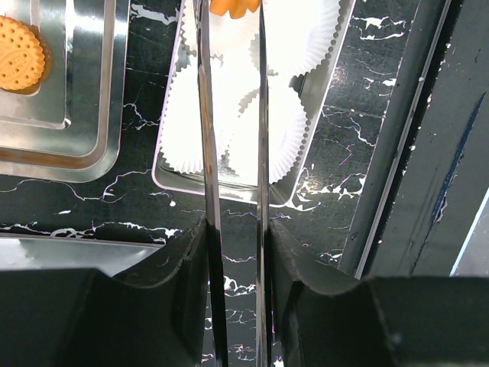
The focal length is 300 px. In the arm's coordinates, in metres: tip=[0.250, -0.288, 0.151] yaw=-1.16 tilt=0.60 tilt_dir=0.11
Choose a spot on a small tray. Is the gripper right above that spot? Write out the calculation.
Small tray: at (183, 186)
Going straight down, the gripper lands at: (218, 172)
Offset right in the picture ≈ -0.028 m
Offset up in the picture ≈ -0.006 m
Picture right, in the arm's axes = (cos(yaw), sin(yaw)) = (cos(-1.16), sin(-1.16)) = (0.399, -0.917)
Picture up, in the arm's axes = (-sin(yaw), cos(yaw)) = (0.917, 0.399)
Move = offset right * picture right + offset up * picture up = -0.028 * (0.399, -0.917) + (-0.006) * (0.917, 0.399) = (-0.017, 0.023) m
Goal = tip + move = (0.250, -0.288) + (-0.017, 0.023) = (0.233, -0.265) m
Length of the move = sqrt((-0.017)^2 + 0.023^2) = 0.029 m
Lined up (within 0.02 m)? 0.029 >= 0.02, so no
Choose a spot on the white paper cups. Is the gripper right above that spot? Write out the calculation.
White paper cups: at (306, 46)
Going straight down, the gripper lands at: (218, 172)
Offset right in the picture ≈ 0.073 m
Offset up in the picture ≈ 0.100 m
Picture right, in the arm's axes = (cos(yaw), sin(yaw)) = (cos(-1.16), sin(-1.16)) = (0.399, -0.917)
Picture up, in the arm's axes = (-sin(yaw), cos(yaw)) = (0.917, 0.399)
Move = offset right * picture right + offset up * picture up = 0.073 * (0.399, -0.917) + 0.100 * (0.917, 0.399) = (0.121, -0.027) m
Goal = tip + move = (0.250, -0.288) + (0.121, -0.027) = (0.371, -0.315) m
Length of the move = sqrt(0.121^2 + (-0.027)^2) = 0.124 m
Lined up (within 0.02 m)? 0.124 >= 0.02, so no
